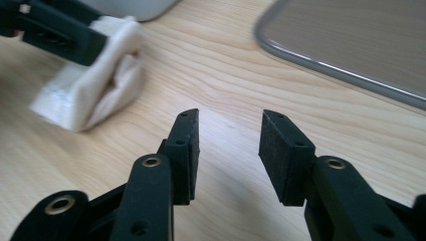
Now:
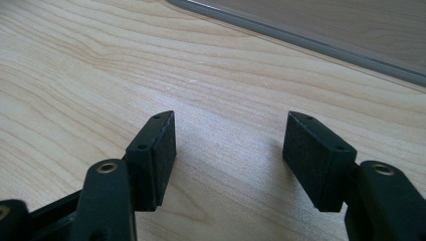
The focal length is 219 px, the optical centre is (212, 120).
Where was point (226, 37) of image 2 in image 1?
[324, 88]
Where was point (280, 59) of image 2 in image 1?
[379, 113]
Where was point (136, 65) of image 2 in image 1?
[245, 110]
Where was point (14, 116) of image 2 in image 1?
[152, 148]
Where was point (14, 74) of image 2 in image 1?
[147, 111]
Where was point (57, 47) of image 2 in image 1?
[177, 89]
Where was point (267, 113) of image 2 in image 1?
[374, 167]
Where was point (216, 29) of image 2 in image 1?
[313, 80]
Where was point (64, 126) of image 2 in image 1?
hidden
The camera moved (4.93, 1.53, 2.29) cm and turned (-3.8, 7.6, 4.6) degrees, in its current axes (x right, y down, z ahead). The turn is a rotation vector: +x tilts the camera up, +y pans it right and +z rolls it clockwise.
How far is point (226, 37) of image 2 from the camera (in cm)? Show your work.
In image 1: (324, 88)
Lens distortion: small
Without the rotation = (324, 88) rotated by (3.8, -7.6, -4.6) degrees = (287, 68)
Shift in x = 287 - 226 = 61 px
Pixels from centre = 287 - 212 = 75 px
Depth = (focal length * move right - pixels from centre * move ahead) / shift = (219 * 4.93 - 75 * 2.29) / 61 = (1079.67 - 171.75) / 61 = 907.92 / 61 = 14.9 cm
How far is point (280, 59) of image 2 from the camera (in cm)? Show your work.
In image 1: (379, 113)
Lens distortion: small
Without the rotation = (379, 113) rotated by (3.8, -7.6, -4.6) degrees = (336, 88)
Shift in x = 336 - 280 = 56 px
Pixels from centre = 336 - 212 = 124 px
Depth = (focal length * move right - pixels from centre * move ahead) / shift = (219 * 4.93 - 124 * 2.29) / 56 = (1079.67 - 283.96) / 56 = 795.71 / 56 = 14.2 cm
